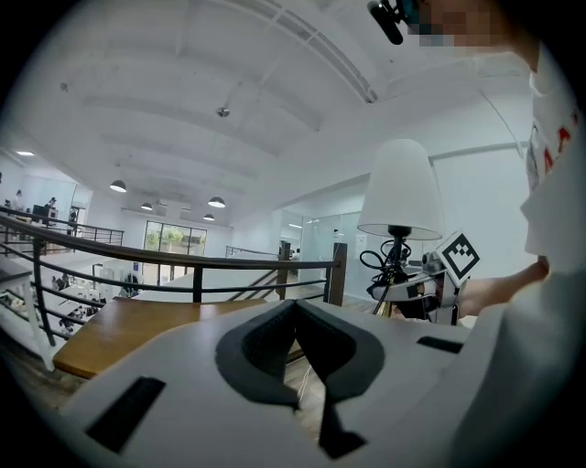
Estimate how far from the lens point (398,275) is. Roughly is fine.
~20 centimeters.
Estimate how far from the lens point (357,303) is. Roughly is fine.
~277 centimeters.
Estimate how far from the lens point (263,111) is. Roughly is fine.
~206 centimeters.
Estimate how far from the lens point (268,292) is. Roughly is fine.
~265 centimeters.
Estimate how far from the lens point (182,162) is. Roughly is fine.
~338 centimeters.
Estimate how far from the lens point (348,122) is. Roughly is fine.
~178 centimeters.
